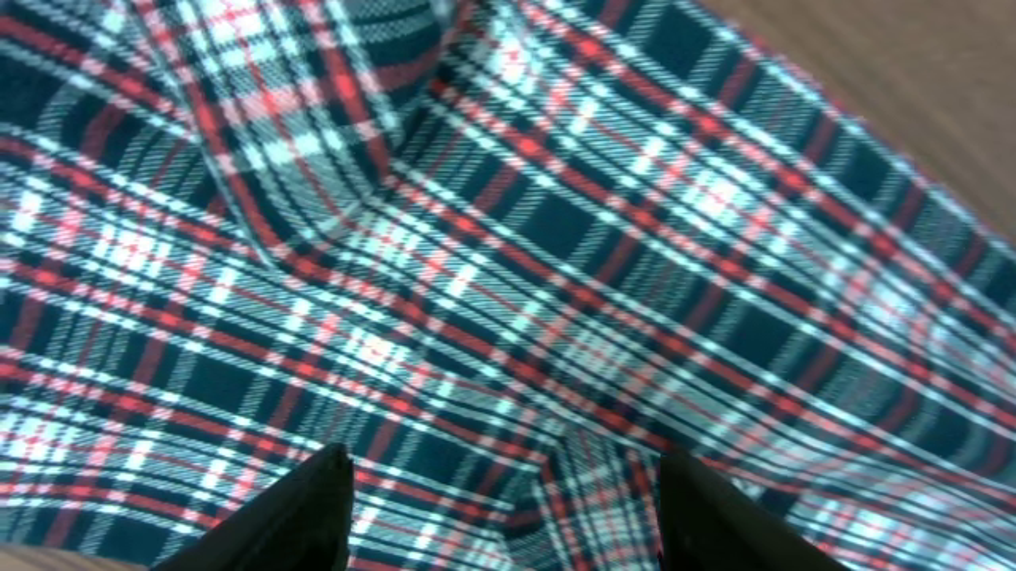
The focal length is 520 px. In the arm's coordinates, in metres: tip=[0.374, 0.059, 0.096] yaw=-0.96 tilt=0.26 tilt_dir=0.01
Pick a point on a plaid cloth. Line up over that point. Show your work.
Plaid cloth: pixel (499, 240)
Going straight down, the gripper lands at: (466, 316)
Error right in the image ≈ 0.011 m
Error up in the image ≈ 0.028 m
Image right, in the arm's axes = (cos(yaw), sin(yaw)) = (cos(-0.96), sin(-0.96)) = (0.574, -0.819)
Image up, in the arm's axes = (-sin(yaw), cos(yaw)) = (0.819, 0.574)
Move = error right × image right + error up × image up = 0.011 × (0.574, -0.819) + 0.028 × (0.819, 0.574) = (0.029, 0.007) m
Target = tip + move = (0.374, 0.059) + (0.029, 0.007) = (0.403, 0.066) m
Length of the move = √(0.029² + 0.007²) = 0.030 m
Already lined up (within 0.02 m)? 0.030 ≥ 0.02, so no
